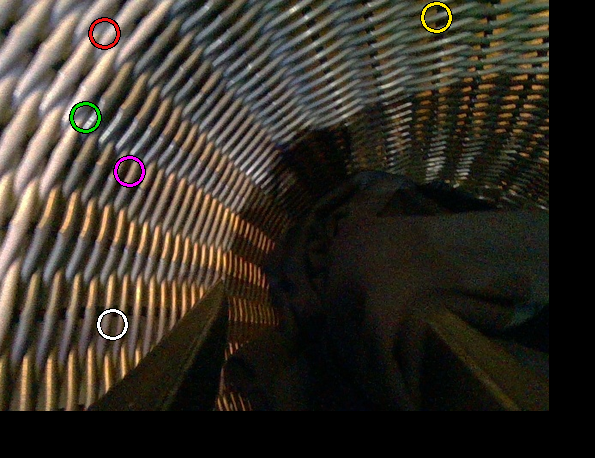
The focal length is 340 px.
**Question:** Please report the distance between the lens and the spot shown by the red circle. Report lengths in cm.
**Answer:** 11.0cm

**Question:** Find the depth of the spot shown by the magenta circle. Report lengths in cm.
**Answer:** 15.2cm

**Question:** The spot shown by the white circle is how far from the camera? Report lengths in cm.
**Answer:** 14.9cm

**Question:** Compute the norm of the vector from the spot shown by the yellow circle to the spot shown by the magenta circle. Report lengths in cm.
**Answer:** 17.1cm

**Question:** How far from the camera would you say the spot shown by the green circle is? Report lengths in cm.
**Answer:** 11.9cm

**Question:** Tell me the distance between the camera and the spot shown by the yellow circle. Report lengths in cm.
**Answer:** 17.5cm

